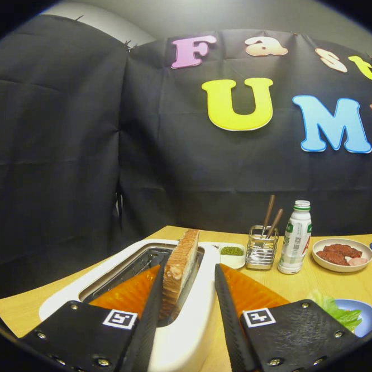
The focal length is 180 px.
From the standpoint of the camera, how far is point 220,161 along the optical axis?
0.750 meters

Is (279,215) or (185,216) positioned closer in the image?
(279,215)

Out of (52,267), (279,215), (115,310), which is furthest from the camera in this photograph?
(52,267)

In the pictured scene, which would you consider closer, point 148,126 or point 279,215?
point 279,215

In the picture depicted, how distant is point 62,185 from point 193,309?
767 mm

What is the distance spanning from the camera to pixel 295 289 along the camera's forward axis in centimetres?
27.4

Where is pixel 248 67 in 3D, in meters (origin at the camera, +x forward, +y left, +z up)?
(0.690, -0.304, 0.690)

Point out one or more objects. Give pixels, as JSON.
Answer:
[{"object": "blue plate", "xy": [365, 313]}]

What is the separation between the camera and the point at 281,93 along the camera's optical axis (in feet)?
2.097

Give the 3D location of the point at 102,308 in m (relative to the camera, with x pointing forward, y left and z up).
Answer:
(0.062, 0.041, -0.067)

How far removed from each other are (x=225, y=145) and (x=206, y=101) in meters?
0.278

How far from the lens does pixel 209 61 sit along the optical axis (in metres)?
0.767

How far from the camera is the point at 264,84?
667 millimetres

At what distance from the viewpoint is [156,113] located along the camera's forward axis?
86.0 centimetres

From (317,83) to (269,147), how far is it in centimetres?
50.2

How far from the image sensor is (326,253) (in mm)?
374

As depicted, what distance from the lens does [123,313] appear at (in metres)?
0.061

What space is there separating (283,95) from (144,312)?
2.972ft
